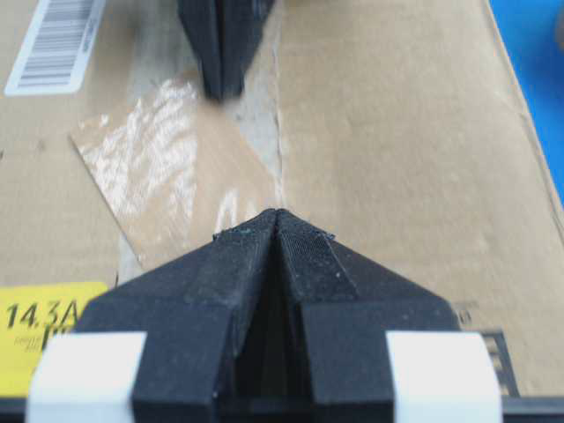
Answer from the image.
Q1. Please tell me the depth of pixel [545, 374] as seen from the camera.
A1. I'd estimate 13.1 cm.

Q2. Please tell me the depth of pixel [16, 239] as seen from the camera.
A2. I'd estimate 15.8 cm.

Q3. Please tell me the depth of pixel [454, 236] as seen from the camera.
A3. I'd estimate 14.9 cm.

Q4. Please tell me the depth of pixel [330, 121] as seen from the camera.
A4. I'd estimate 16.8 cm.

Q5. Please tell me the depth of pixel [86, 233] as seen from the camera.
A5. I'd estimate 15.6 cm.

Q6. Please tell me the depth of pixel [545, 365] as seen from the camera.
A6. I'd estimate 13.2 cm.

